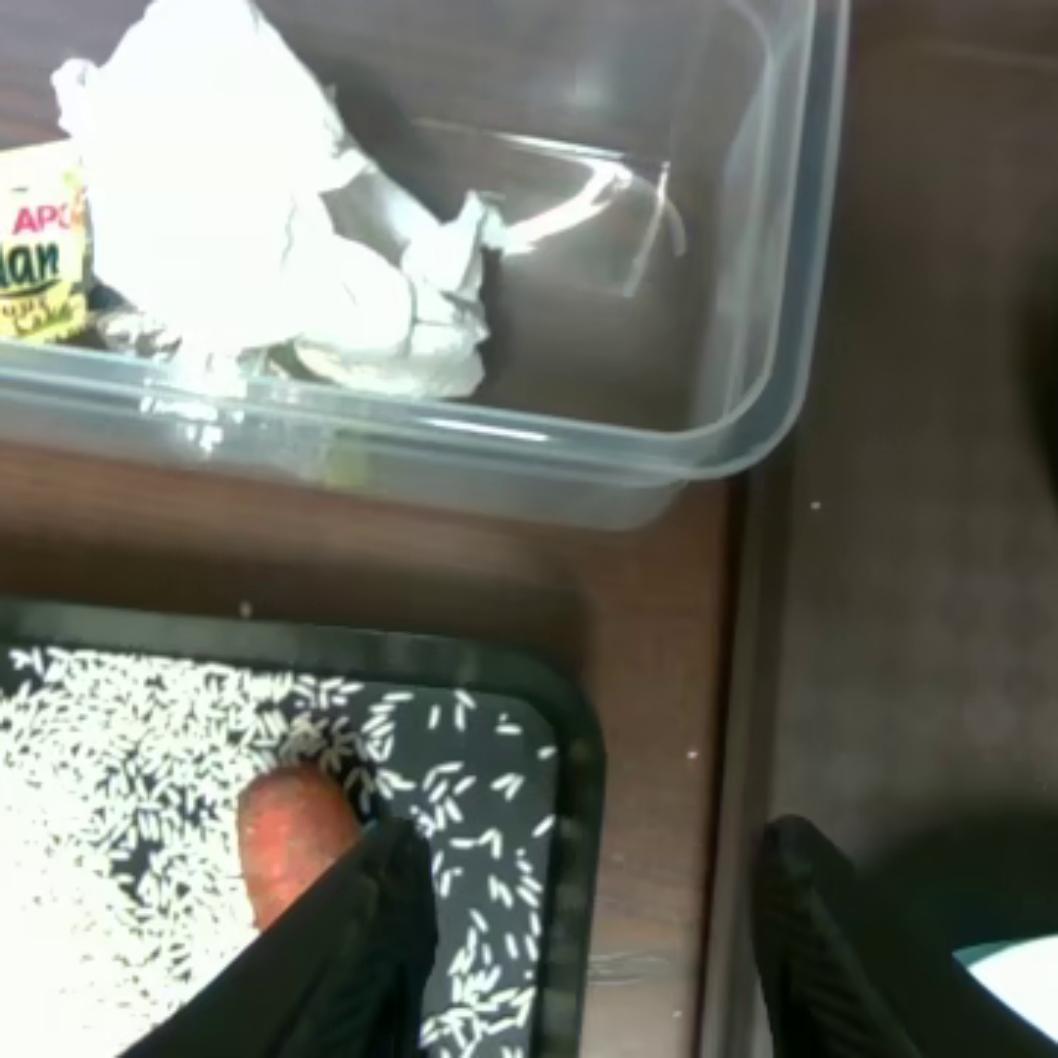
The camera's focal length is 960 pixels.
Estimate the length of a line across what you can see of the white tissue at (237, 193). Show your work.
Actual size ≈ 12.9 cm
Opposite edges: (78, 60), (472, 390)
Size in pixels = √((472 - 78)² + (390 - 60)²) = 514 px
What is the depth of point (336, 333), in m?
0.213
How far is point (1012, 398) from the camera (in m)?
0.267
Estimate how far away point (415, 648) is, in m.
0.246
